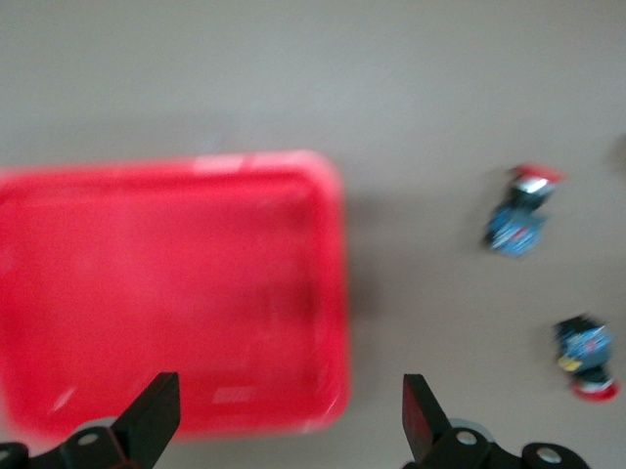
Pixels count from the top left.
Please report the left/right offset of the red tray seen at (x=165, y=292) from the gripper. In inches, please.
It comes to 5.5 in left.
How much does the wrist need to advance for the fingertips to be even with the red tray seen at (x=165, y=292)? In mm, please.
Roughly 213 mm.
